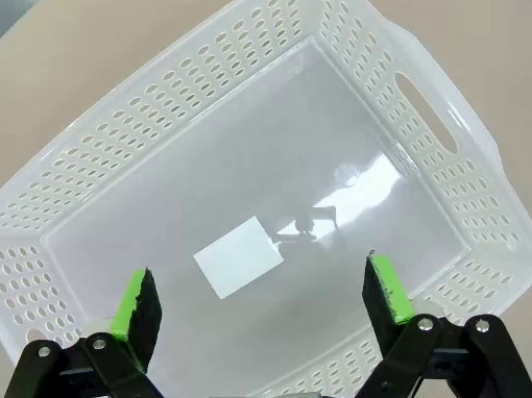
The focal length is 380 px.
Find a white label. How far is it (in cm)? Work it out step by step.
Position in the image: (237, 257)
Opposite edges: (207, 278), (270, 237)
Apparent span = sqrt((270 - 207)**2 + (278 - 237)**2) = 75 px
Physical span ~ 5.1 cm
Distance from the camera = focal length * physical span / apparent span = 380 * 5.1 / 75 = 25.8 cm
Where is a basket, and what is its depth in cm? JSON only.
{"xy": [226, 56], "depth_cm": 22.1}
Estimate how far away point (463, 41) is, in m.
0.239
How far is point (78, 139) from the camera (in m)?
0.199
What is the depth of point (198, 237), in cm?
24.9
